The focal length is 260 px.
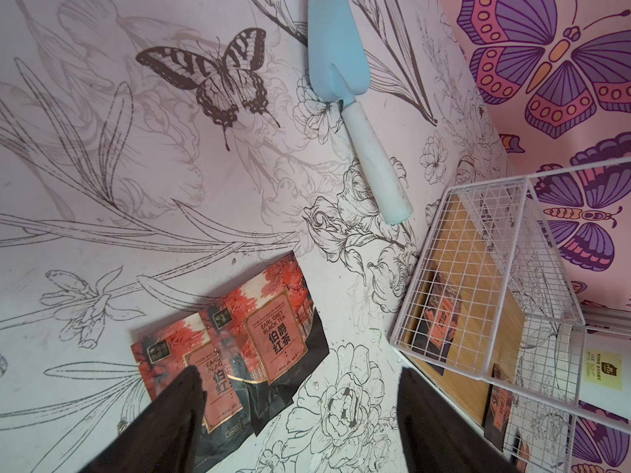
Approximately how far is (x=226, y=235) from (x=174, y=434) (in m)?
0.111

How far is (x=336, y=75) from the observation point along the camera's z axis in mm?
221

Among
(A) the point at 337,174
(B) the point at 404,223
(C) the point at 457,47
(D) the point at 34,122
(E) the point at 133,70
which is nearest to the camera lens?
(D) the point at 34,122

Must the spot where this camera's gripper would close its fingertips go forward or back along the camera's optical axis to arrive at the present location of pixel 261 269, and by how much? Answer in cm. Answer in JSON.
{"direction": "forward", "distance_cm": 8.9}

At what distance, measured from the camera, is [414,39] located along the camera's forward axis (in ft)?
0.996

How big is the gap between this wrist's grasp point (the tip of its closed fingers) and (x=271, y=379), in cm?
9.7

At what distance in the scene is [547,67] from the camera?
0.357 metres

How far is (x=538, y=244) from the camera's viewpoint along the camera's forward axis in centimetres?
54.6

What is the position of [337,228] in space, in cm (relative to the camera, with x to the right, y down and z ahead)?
(1.8, -0.6, 22.9)

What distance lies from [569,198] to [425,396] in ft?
2.047

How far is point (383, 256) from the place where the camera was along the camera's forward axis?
26.6 cm

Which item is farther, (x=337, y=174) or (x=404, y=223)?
(x=404, y=223)

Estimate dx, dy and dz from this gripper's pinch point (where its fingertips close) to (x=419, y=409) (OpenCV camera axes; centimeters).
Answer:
(3.6, 0.0, -1.4)

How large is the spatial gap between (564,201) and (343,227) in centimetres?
53.3

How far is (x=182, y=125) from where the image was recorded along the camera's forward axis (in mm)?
154

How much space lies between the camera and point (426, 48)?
317 mm

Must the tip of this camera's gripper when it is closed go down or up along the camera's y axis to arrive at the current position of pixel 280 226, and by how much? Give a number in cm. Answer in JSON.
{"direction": "up", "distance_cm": 5.6}

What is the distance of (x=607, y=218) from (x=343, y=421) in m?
0.611

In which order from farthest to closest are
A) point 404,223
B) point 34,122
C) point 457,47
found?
point 457,47, point 404,223, point 34,122

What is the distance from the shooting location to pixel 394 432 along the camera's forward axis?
0.272 meters

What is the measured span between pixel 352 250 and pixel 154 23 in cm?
20.1

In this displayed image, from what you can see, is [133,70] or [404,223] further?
[404,223]

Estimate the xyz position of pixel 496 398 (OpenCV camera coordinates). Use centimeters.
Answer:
(24.2, 20.3, 37.3)

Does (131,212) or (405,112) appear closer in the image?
(131,212)

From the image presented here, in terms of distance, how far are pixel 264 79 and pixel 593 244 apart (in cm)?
73.1

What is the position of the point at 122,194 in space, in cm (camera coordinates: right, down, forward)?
(-10.3, -2.1, 13.6)

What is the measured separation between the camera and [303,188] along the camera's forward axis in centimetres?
20.7
